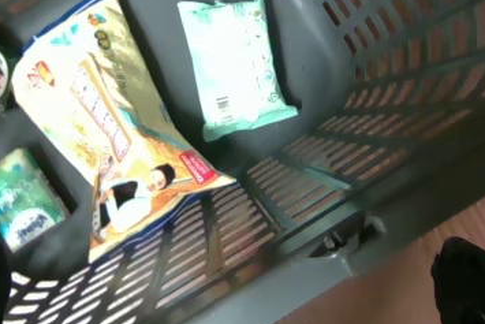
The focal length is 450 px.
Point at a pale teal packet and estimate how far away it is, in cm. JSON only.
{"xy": [243, 104], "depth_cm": 38.4}
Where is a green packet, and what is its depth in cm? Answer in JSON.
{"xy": [21, 203], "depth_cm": 37.4}
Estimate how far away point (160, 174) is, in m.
0.326
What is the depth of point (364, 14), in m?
0.353
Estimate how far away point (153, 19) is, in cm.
42.0
